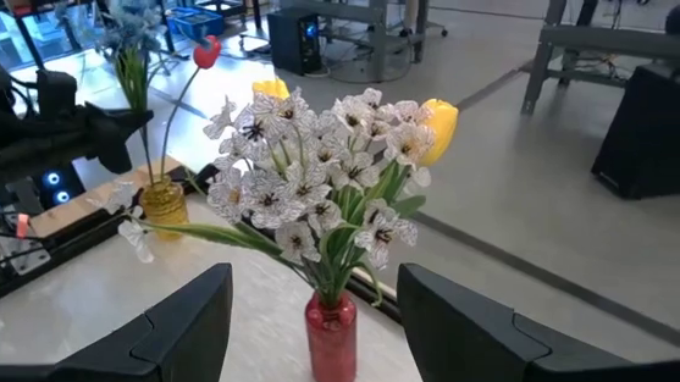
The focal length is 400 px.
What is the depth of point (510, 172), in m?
2.183
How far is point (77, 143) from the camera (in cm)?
49.6
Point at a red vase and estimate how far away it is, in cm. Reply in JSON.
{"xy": [331, 322], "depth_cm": 38.5}
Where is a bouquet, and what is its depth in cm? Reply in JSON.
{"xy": [315, 194], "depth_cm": 24.0}
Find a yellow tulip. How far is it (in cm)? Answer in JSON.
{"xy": [442, 121], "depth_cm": 26.4}
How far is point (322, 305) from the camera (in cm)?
38.1
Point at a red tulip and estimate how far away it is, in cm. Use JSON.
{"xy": [206, 54], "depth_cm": 56.0}
